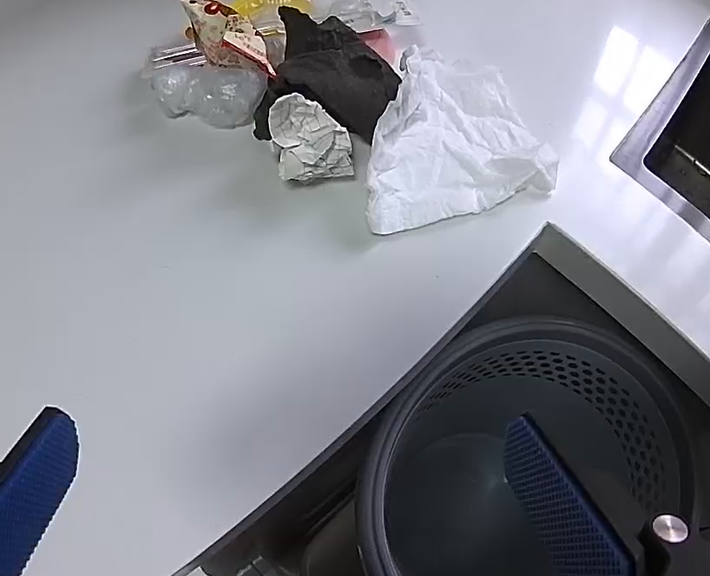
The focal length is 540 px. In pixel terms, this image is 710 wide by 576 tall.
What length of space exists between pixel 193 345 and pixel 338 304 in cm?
8.8

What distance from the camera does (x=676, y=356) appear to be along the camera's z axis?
1.062 ft

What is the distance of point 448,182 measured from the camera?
1.177ft

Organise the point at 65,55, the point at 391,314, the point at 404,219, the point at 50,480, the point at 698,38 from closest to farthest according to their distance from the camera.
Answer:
the point at 50,480 → the point at 391,314 → the point at 404,219 → the point at 65,55 → the point at 698,38

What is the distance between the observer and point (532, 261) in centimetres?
38.7

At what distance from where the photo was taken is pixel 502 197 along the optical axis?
35.2 centimetres

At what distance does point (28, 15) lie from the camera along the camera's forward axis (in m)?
0.476

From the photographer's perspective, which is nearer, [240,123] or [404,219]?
[404,219]

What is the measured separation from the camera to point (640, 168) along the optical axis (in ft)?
1.245

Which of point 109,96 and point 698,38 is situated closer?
point 109,96

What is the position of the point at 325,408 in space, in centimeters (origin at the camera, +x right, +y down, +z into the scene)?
(-1.5, 6.5, 28.2)

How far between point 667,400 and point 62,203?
1.577ft

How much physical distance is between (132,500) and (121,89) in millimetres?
337

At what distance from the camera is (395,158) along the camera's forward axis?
361mm

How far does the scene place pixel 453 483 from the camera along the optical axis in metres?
0.560

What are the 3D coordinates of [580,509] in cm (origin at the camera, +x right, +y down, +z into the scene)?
(4.1, 3.9, 8.3)

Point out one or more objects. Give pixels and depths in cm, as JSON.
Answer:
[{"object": "white countertop", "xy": [82, 236], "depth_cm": 33.0}]

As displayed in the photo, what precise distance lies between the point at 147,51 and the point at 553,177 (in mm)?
370
